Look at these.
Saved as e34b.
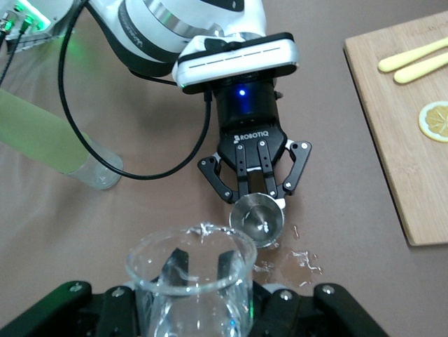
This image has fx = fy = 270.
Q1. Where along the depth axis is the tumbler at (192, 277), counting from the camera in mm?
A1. 138

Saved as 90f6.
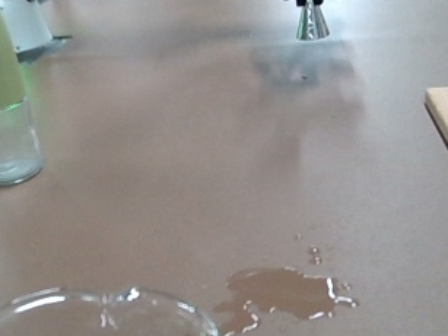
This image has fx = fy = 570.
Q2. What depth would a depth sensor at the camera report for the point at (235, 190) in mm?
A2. 525

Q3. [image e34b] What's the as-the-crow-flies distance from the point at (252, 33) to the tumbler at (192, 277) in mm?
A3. 242

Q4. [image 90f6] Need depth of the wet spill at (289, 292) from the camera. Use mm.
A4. 394

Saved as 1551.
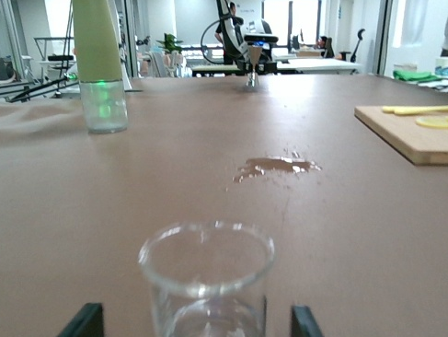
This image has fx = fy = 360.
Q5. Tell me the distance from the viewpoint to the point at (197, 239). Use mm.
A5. 253

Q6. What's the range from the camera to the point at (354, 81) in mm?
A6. 1384

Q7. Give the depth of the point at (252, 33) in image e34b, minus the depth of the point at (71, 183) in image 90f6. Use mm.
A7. -289

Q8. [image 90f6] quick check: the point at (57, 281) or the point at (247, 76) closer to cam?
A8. point at (57, 281)

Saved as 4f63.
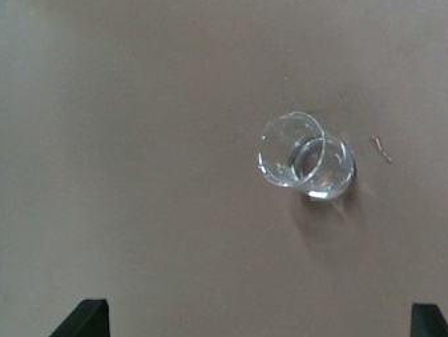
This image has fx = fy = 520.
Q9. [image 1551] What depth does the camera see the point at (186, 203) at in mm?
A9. 313

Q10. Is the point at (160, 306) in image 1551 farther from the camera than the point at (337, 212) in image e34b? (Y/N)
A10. N

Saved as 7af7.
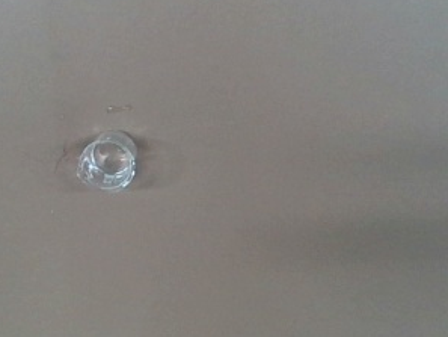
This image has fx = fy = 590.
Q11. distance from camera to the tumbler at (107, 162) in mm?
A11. 559

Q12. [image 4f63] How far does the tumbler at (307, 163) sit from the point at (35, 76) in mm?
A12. 356

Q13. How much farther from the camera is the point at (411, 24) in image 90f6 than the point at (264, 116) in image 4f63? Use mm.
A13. 568

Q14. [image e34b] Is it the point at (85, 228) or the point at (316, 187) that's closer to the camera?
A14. point at (316, 187)

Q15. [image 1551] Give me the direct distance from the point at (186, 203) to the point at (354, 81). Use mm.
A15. 1252

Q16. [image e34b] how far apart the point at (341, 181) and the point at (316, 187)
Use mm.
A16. 35

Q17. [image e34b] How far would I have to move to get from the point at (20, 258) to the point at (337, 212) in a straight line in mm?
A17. 543

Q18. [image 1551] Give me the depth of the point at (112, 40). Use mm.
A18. 573

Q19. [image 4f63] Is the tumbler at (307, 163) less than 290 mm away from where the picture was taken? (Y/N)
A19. N

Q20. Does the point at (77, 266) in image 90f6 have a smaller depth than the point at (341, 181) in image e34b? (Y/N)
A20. N

